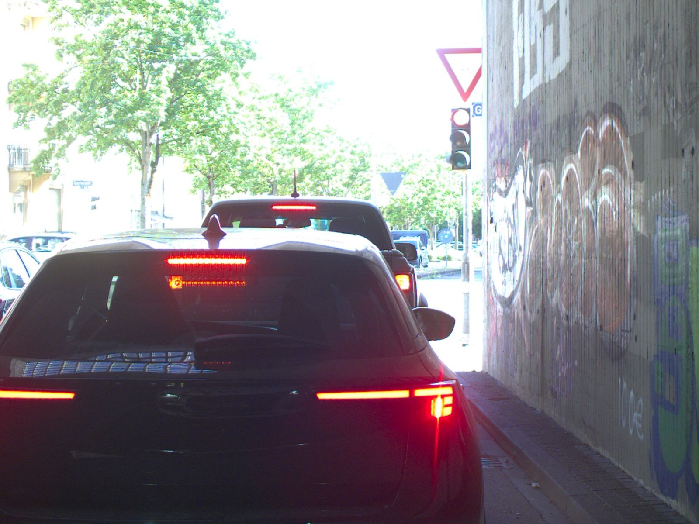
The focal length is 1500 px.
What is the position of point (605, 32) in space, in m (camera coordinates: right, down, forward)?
(1.68, -1.50, 9.84)

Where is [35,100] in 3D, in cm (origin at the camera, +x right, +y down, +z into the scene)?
(-1177, -601, 5601)

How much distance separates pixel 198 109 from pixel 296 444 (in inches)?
2160

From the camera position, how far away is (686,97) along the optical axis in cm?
768

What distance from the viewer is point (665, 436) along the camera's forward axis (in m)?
8.19

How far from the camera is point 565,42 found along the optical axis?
1135cm

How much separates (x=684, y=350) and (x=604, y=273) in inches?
86.5

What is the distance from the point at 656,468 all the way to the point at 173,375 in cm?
457

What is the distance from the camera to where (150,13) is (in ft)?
181

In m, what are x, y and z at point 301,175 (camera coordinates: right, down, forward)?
(-2.53, -4.54, 78.87)

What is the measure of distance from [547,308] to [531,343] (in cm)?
96

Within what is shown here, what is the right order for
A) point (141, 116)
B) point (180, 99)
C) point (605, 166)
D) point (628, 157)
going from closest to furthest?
point (628, 157)
point (605, 166)
point (141, 116)
point (180, 99)

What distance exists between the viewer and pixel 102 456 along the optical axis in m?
4.35

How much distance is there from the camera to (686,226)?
768 cm

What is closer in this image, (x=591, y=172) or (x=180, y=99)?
(x=591, y=172)

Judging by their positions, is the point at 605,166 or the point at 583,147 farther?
the point at 583,147

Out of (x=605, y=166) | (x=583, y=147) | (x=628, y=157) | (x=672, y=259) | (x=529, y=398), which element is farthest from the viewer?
(x=529, y=398)

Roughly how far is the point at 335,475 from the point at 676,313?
159 inches

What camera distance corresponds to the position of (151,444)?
4.30 meters

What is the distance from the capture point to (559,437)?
35.3 ft

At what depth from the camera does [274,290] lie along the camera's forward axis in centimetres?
473

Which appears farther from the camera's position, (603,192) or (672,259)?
(603,192)

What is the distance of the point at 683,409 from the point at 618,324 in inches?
68.2
